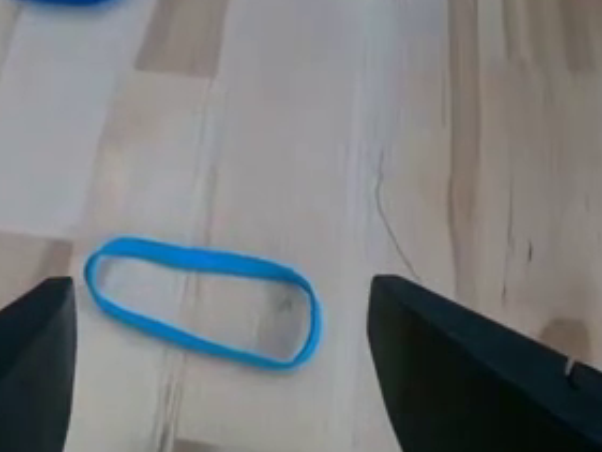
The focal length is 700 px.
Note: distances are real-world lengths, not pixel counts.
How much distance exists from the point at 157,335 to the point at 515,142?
13.8 cm

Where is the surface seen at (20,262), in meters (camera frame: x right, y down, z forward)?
(-0.093, 0.013, 0.221)

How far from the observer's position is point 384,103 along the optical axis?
25.5cm

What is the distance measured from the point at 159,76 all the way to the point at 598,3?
16.7 cm

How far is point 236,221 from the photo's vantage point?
0.23 metres

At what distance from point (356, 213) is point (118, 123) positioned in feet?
0.29

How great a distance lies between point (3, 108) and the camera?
0.794ft

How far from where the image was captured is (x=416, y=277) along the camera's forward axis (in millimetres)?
232

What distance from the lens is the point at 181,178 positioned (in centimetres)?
23.8

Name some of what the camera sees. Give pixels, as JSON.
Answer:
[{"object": "blue band", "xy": [200, 305]}]

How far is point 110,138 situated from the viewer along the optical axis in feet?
0.79

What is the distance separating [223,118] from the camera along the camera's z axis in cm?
24.8

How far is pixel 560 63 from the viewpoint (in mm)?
268

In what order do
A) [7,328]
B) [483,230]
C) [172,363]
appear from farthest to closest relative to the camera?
1. [483,230]
2. [172,363]
3. [7,328]

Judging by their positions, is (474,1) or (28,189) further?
(474,1)

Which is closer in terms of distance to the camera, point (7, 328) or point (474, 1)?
point (7, 328)

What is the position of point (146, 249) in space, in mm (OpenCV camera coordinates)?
(-51, 8, 224)
